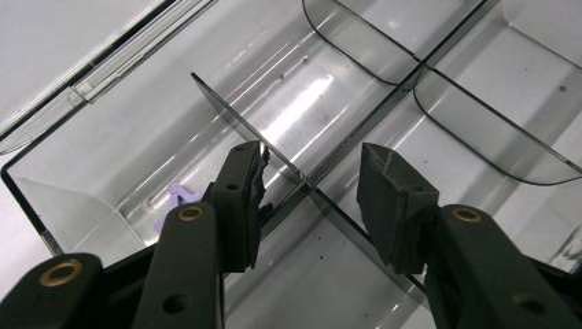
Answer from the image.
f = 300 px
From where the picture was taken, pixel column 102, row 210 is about 4.9 inches away.
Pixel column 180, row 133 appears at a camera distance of 5.2 inches.
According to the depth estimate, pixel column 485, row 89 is 5.0 inches from the camera.
